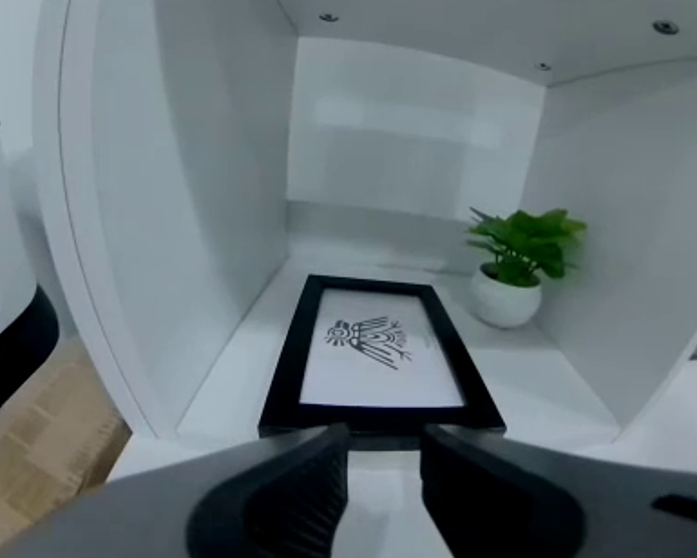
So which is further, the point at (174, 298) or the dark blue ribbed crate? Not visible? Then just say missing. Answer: missing
If I drew a straight line from the plant near (522, 263) to the point at (341, 149), how long would it be in millimetres? Not visible? Then just say missing. Answer: 200
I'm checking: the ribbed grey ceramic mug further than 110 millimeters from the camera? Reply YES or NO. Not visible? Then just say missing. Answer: missing
